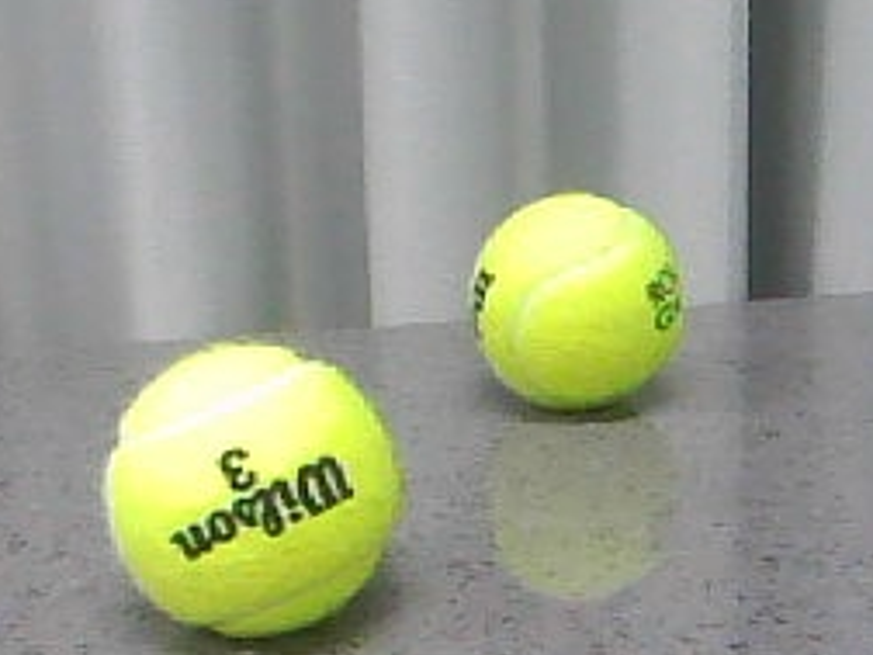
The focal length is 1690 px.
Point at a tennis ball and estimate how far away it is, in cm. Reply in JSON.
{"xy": [251, 490], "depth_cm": 36.4}
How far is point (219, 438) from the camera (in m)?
0.368
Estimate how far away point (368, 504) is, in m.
0.378
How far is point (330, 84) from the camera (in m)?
0.658
